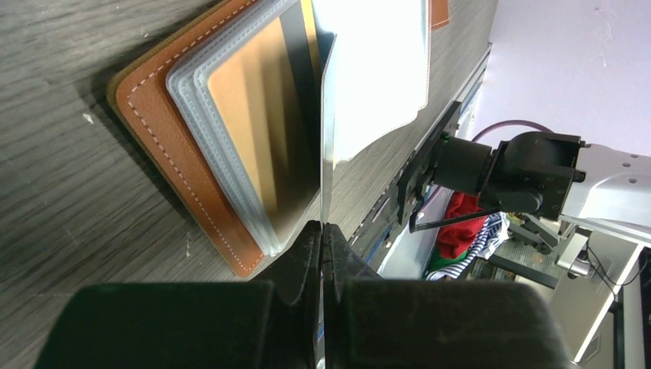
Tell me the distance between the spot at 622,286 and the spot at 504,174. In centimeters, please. 70.1cm
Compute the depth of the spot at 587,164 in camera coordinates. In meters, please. 0.315m
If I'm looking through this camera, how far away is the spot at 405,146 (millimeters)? 321mm
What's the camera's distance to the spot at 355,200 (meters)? 0.250m
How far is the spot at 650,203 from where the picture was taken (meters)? 0.287m
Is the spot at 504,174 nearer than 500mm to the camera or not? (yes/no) Yes
